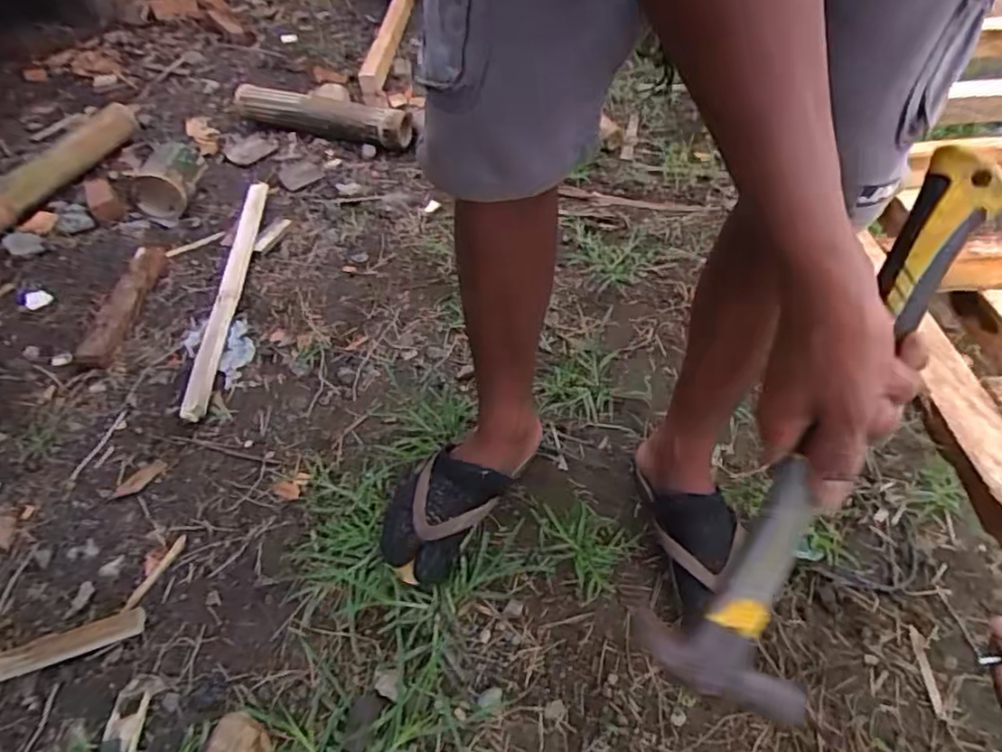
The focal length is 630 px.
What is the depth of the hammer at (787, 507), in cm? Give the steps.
Opposite edges: (947, 145), (728, 702)
Physical size across the view: about 32.5 cm
Apparent size = sqrt((947 - 728)^2 + (702 - 145)^2) = 599 px
Distance = focal length * physical size / apparent size = 630 * 32.5 / 599 = 34.2 cm
